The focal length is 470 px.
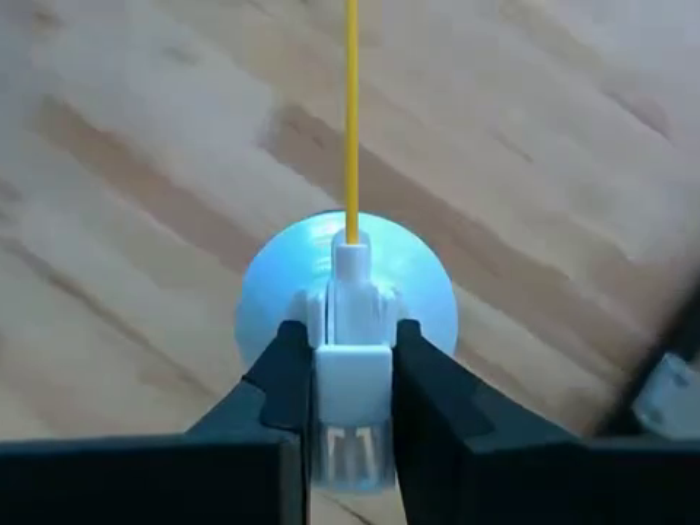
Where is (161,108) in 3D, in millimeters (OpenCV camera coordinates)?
(-143, -116, 347)

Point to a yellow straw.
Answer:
[353,101]

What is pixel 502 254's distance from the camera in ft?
1.171

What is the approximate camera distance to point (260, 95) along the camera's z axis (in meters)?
0.350

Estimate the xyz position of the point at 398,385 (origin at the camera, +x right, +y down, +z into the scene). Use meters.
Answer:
(0.008, 0.022, 0.084)

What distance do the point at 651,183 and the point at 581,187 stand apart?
0.168 feet

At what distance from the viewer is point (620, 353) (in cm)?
36.0

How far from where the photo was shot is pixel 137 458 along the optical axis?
0.034 metres

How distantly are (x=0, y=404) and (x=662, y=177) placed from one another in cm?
52.5

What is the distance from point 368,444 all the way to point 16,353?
1.190 ft

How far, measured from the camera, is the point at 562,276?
359 millimetres

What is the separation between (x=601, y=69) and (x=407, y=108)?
0.146 meters

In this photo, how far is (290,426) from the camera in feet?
0.201

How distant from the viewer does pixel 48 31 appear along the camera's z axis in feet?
1.130

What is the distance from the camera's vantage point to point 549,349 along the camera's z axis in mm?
358
